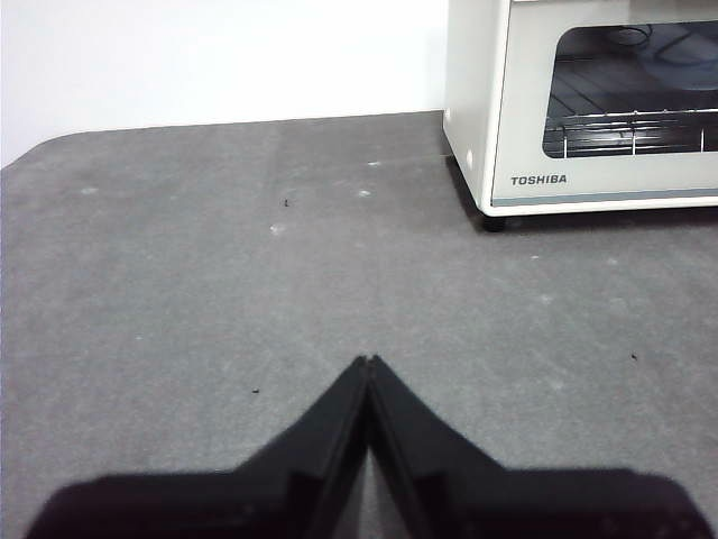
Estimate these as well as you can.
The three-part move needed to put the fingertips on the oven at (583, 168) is 15.9 cm right, 0.9 cm up and 27.6 cm forward.
